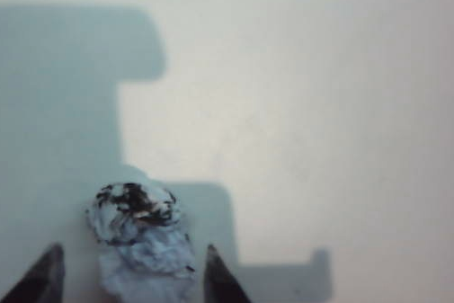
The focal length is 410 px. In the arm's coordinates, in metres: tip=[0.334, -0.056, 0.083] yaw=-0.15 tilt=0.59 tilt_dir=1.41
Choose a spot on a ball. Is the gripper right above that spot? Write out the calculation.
Ball: at (140, 227)
Spot straight below the gripper: (143, 227)
Error right in the picture ≈ 0.000 m
Error up in the picture ≈ 0.000 m
Picture right, in the arm's axes = (cos(yaw), sin(yaw)) = (cos(-0.15), sin(-0.15)) = (0.989, -0.149)
Picture up, in the arm's axes = (-sin(yaw), cos(yaw)) = (0.149, 0.989)
Move = error right × picture right + error up × picture up = 0.000 × (0.989, -0.149) + 0.000 × (0.149, 0.989) = (0.000, 0.000) m
Target = tip + move = (0.334, -0.056) + (0.000, 0.000) = (0.334, -0.056) m
Length of the move = √(0.000² + 0.000²) = 0.000 m
Lined up (within 0.02 m)? 0.000 < 0.02, so yes
